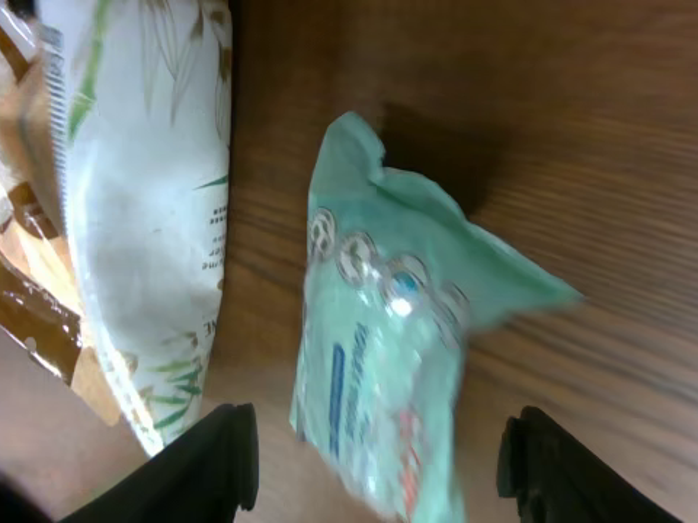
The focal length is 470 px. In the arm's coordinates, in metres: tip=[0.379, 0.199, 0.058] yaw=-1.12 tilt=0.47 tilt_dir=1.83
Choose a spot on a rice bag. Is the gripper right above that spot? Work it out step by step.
Rice bag: at (416, 281)
Where the gripper would land: (465, 309)
Gap right in the image ~ -0.002 m
Gap up in the image ~ 0.024 m
Image right, in the arm's axes = (cos(yaw), sin(yaw)) = (cos(-1.12), sin(-1.12)) = (0.436, -0.900)
Image up, in the arm's axes = (-sin(yaw), cos(yaw)) = (0.900, 0.436)
Move = gap right * image right + gap up * image up = -0.002 * (0.436, -0.900) + 0.024 * (0.900, 0.436) = (0.021, 0.012) m
Goal = tip + move = (0.379, 0.199) + (0.021, 0.012) = (0.400, 0.211) m
Length of the move = sqrt(0.021**2 + 0.012**2) = 0.024 m
Lined up (within 0.02 m)? 0.024 >= 0.02, so no
